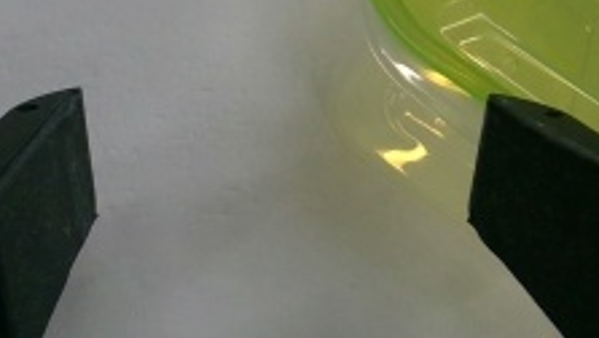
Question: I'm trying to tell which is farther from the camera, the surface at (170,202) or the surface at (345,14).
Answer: The surface at (345,14).

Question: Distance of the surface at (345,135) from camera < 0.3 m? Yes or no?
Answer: Yes.

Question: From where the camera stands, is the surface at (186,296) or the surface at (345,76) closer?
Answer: The surface at (186,296).

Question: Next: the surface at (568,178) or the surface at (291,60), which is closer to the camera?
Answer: The surface at (568,178).

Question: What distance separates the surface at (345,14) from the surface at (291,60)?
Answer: Approximately 0.028 m.

